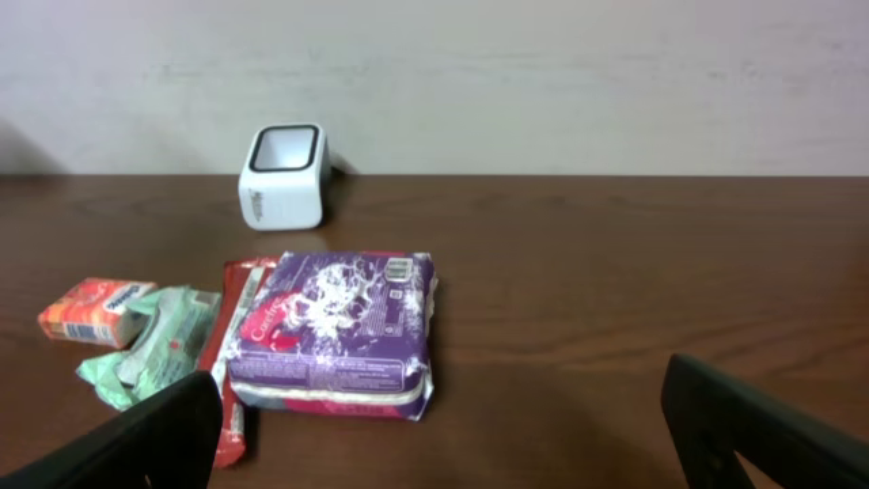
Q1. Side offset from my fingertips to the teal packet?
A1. The TCP must translate sideways to align with the teal packet, by 0.186m to the left.

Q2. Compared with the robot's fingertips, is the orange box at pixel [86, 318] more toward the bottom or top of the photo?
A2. The orange box at pixel [86, 318] is closer to the top edge than the robot's fingertips.

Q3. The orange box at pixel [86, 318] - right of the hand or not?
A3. No.

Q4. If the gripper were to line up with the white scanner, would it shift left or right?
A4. In this image, the white scanner sits on the gripper's left.

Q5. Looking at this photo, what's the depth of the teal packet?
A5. The teal packet appears at a camera distance of 0.268m.

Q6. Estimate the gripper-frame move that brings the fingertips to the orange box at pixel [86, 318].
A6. Measured from the fingertips in the gripper frame, the orange box at pixel [86, 318] lies 0.263m to the left, 0.119m down and 0.204m forward.

